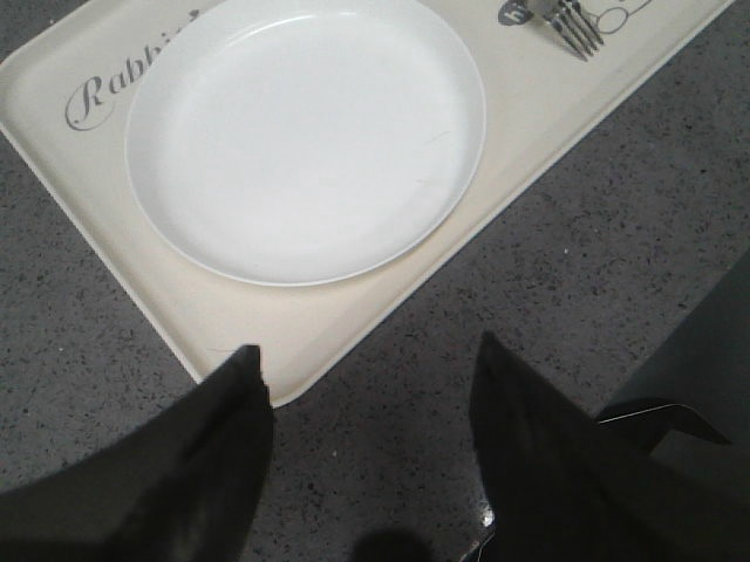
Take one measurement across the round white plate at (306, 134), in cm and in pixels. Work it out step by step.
Actual span ≈ 18.3 cm
Edge pixels: (125, 142), (482, 142)
Span in pixels = 482 − 125 = 357 px
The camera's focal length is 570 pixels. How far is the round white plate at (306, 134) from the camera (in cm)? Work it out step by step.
Depth = focal length × actual span ÷ span in pixels = 570 × 18.3 ÷ 357 = 29.2 cm
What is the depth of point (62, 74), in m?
0.35
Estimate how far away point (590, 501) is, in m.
0.07
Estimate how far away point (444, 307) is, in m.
0.27
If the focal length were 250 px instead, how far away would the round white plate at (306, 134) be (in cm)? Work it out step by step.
Depth = focal length × actual span ÷ span in pixels = 250 × 18.3 ÷ 357 = 12.8 cm
